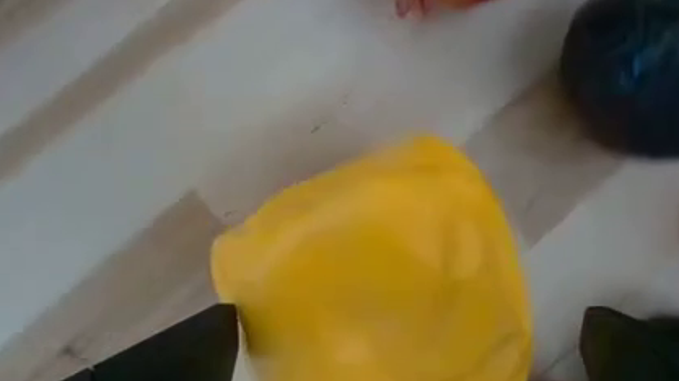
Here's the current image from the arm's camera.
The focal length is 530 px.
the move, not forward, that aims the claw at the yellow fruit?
left by 7mm, up by 5mm

